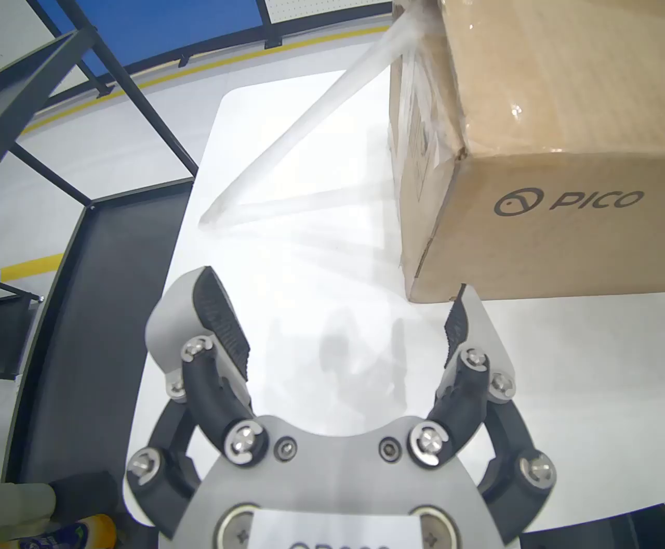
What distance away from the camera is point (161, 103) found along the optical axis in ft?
5.34

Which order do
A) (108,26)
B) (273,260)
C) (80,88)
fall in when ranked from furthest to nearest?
(80,88)
(108,26)
(273,260)

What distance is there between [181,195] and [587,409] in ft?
2.69

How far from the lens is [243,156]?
0.34 meters

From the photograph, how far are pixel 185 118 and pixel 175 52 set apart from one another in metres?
0.81

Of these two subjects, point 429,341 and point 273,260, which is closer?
point 429,341

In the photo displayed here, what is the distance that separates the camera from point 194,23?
1623mm

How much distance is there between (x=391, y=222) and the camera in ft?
0.90

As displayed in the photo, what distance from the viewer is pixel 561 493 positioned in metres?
0.15

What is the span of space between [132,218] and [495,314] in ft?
2.68

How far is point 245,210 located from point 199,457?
0.26 metres

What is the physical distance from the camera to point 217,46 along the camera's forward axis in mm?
1776

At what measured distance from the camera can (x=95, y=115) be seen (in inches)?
65.62

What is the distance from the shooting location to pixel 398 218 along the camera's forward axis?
26.9 centimetres

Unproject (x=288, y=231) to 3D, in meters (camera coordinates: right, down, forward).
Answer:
(-0.057, -0.050, 0.286)

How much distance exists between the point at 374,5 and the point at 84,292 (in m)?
2.43

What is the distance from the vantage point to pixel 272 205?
0.997 ft

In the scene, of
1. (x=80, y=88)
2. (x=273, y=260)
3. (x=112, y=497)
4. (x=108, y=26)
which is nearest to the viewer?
(x=273, y=260)

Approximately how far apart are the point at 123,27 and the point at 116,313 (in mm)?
2360

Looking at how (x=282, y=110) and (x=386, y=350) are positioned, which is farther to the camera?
(x=282, y=110)

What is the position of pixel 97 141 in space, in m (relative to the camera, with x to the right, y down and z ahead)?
(-1.592, -0.883, 1.522)

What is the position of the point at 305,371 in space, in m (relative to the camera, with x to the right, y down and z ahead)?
(-0.029, 0.087, 0.222)

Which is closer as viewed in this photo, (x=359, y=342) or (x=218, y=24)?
(x=359, y=342)
